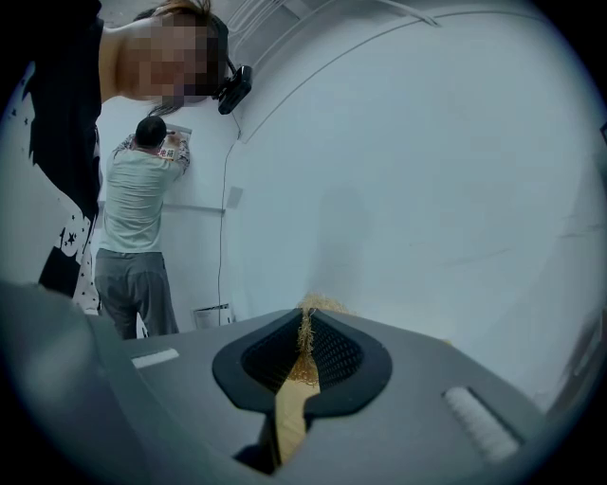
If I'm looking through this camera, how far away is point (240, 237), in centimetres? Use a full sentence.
Point (240, 237) has a depth from the camera of 108.6 centimetres.
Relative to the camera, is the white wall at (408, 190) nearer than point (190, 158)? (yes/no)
yes
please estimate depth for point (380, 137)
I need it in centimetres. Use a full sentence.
Relative to the camera, point (380, 137) sits at a depth of 40.7 centimetres.
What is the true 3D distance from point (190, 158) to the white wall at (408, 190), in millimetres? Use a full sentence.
A straight line from point (190, 158) to the white wall at (408, 190) would be 1438 millimetres long.
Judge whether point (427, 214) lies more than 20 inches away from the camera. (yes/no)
no
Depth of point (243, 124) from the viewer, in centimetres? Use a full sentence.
Relative to the camera, point (243, 124) sits at a depth of 117.4 centimetres.
